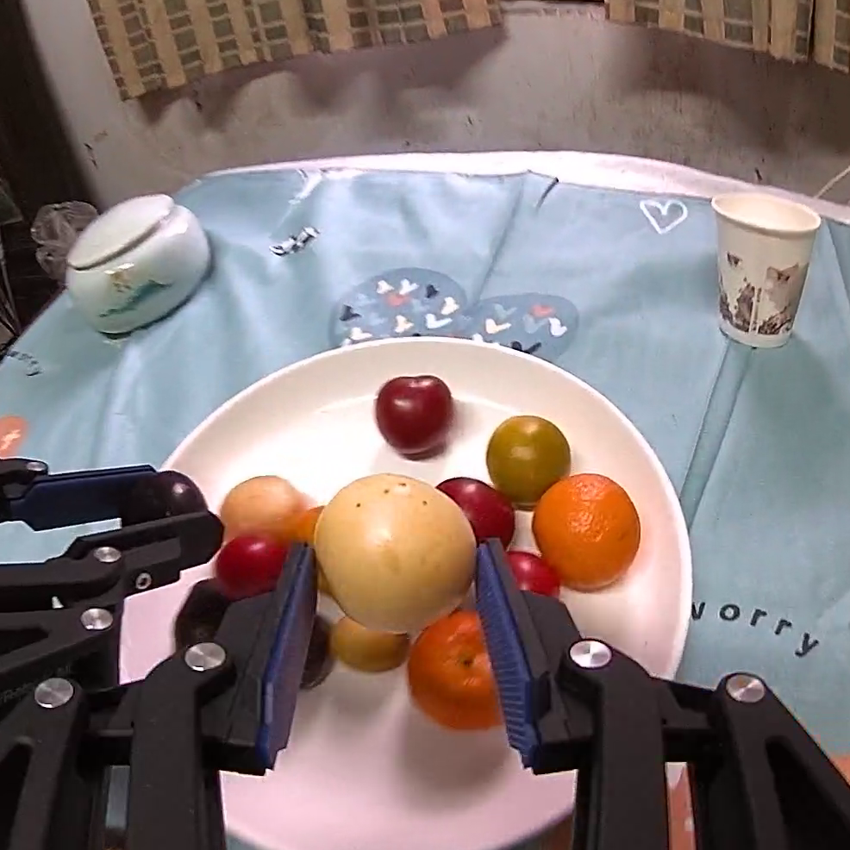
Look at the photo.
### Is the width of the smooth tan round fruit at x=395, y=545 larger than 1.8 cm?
yes

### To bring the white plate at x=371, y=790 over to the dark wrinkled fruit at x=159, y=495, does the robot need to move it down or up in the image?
up

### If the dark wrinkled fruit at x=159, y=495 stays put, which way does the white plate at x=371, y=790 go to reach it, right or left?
left

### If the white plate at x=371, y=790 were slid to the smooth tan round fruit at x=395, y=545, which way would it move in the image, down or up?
up

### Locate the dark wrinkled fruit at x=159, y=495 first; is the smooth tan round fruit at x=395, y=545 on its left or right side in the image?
right

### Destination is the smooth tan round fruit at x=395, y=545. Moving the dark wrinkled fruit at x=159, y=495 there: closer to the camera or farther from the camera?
closer

